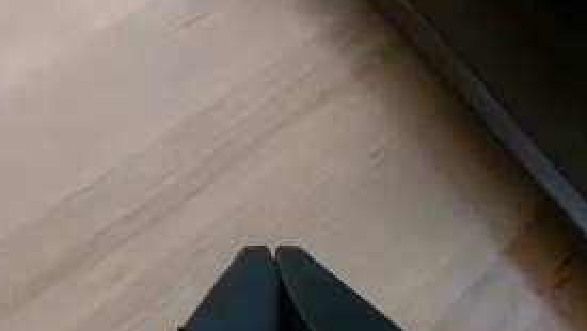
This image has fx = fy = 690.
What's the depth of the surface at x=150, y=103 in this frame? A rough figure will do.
Roughly 23 cm.
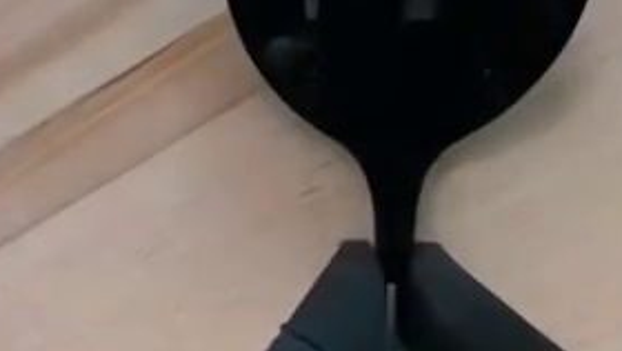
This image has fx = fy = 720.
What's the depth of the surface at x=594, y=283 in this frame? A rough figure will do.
Roughly 10 cm.
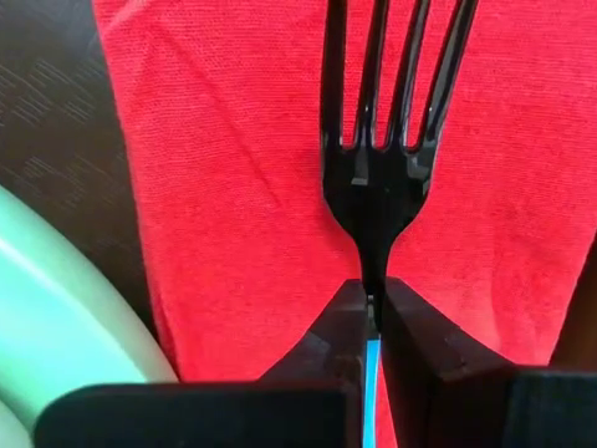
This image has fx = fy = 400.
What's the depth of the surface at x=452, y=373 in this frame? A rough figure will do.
Roughly 6 cm.
